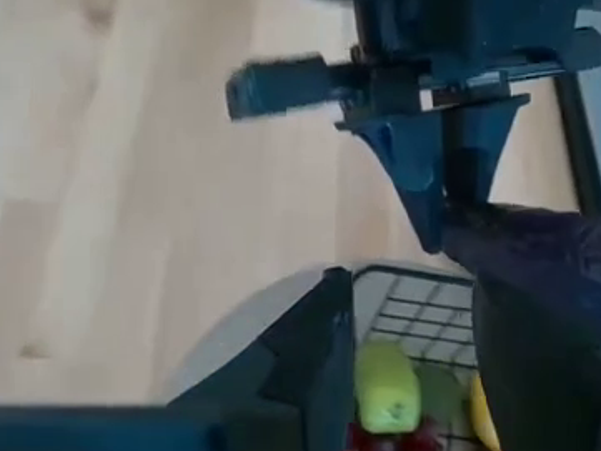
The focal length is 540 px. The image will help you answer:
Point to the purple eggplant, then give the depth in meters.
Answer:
(586,277), 0.184 meters

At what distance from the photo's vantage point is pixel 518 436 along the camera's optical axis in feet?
0.259

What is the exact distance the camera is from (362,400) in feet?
1.082

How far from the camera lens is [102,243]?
462mm

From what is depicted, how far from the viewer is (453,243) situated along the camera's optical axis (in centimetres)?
25.1

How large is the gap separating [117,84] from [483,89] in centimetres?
39.7

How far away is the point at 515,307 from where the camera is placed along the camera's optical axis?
0.085 meters

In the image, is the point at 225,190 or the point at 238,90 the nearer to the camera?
the point at 238,90

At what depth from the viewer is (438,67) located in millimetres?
215

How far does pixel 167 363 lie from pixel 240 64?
30.3 cm

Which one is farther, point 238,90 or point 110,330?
point 110,330

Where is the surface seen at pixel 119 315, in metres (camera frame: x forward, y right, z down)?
(0.438, -0.140, 0.070)

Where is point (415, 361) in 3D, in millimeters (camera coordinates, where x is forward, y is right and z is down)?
(439, 95, 112)

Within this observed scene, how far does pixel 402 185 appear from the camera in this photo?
0.246 metres

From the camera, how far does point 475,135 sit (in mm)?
248

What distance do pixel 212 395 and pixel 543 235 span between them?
0.175 m

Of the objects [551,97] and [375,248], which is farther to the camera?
[551,97]

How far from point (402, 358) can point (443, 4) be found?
22.4cm
